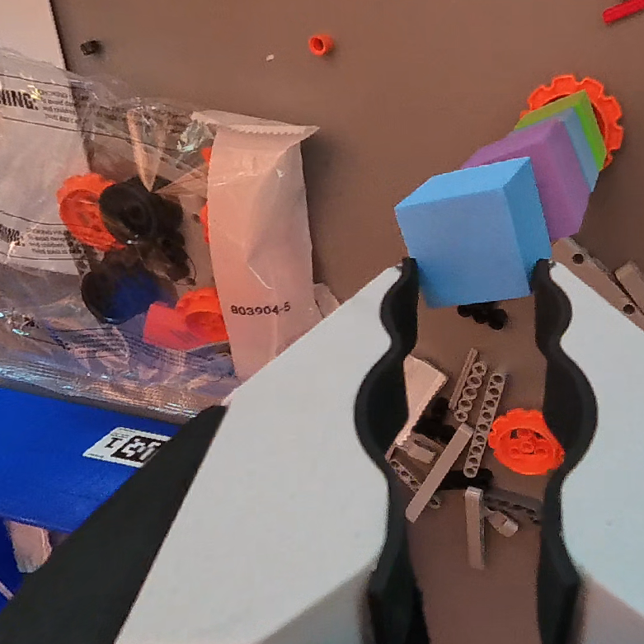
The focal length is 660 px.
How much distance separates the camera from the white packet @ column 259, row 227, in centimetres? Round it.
30 centimetres

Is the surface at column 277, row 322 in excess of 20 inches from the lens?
no

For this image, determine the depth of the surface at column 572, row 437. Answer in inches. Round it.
4 inches

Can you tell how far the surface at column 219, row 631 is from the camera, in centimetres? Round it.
7 centimetres

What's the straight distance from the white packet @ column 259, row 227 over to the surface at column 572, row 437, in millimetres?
222 millimetres

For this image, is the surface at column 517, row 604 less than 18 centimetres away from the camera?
no

